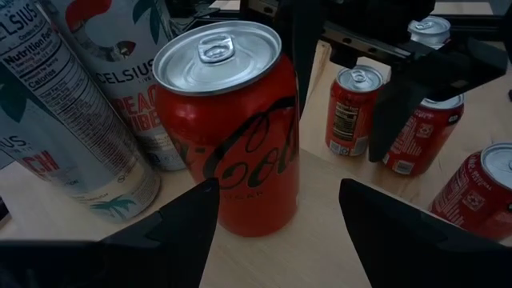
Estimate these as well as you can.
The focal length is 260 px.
Which direction, right or left in the image, do you nudge the Coke can at [356, 85] to move it nearer the red can at [225, 73]?
A) left
B) right
A
Keeping the Coke can at [356, 85] visible while masking the red can at [225, 73], from which side of the image should a card slide in: left or right?
A) right
B) left
B
Of the red can at [225, 73] and the Coke can at [356, 85], is the Coke can at [356, 85] the one that isn't nearer the camera?
A) yes
B) no
A
